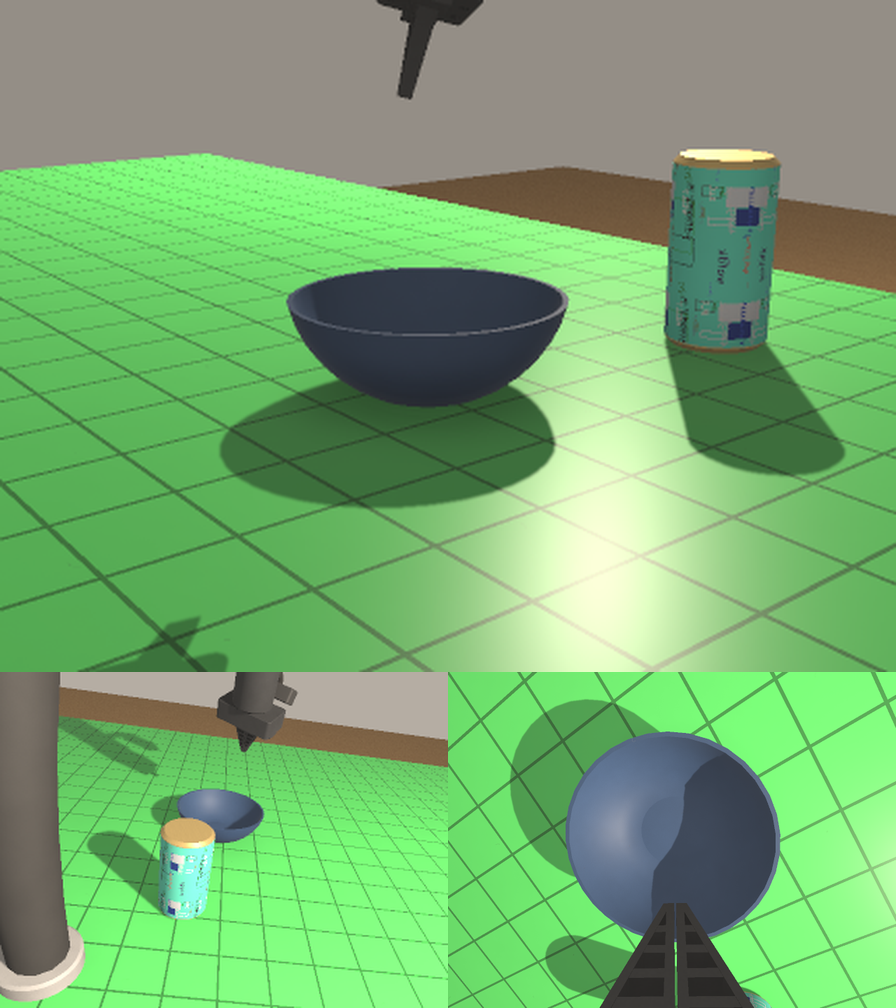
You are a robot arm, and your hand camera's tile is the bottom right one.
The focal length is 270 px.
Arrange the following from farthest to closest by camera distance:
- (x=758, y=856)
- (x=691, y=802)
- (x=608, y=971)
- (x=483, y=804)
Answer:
(x=608, y=971), (x=483, y=804), (x=691, y=802), (x=758, y=856)

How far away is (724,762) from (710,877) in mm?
104

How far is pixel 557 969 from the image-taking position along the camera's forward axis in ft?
1.029

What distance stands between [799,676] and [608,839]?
20.0 centimetres

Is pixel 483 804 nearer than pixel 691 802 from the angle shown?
No

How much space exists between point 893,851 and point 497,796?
36.4 cm

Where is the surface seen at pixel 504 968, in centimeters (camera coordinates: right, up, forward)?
(-20.0, -15.4, 32.6)

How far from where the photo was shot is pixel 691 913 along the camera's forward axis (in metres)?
0.083

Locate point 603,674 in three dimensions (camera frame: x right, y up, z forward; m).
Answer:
(-0.057, 0.137, 0.227)

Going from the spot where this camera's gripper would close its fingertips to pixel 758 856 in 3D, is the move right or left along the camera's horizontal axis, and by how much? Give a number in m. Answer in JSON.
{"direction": "right", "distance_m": 0.066}

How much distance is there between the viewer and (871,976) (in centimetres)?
25.6

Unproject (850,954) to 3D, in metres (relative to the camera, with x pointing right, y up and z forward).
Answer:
(0.167, -0.107, 0.254)

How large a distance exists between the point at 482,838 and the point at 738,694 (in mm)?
285

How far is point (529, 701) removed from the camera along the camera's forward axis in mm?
242

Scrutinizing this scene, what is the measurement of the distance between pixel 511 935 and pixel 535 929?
3.3cm

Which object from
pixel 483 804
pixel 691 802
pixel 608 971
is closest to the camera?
pixel 691 802

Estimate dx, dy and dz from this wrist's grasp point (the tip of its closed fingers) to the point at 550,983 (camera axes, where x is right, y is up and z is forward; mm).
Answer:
(-144, -145, 232)

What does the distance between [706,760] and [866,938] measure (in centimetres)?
21.8

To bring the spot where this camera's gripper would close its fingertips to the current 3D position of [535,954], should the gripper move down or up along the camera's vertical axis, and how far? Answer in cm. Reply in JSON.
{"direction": "down", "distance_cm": 10.9}

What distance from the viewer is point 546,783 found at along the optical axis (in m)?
0.259

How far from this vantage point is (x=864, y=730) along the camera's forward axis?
0.207 m

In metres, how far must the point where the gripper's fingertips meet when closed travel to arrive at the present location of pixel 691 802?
0.160

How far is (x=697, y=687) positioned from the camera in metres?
0.218

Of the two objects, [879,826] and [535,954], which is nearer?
[879,826]

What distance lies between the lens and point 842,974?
0.260 m

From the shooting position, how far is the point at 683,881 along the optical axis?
25.3cm

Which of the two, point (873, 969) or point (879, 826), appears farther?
point (873, 969)
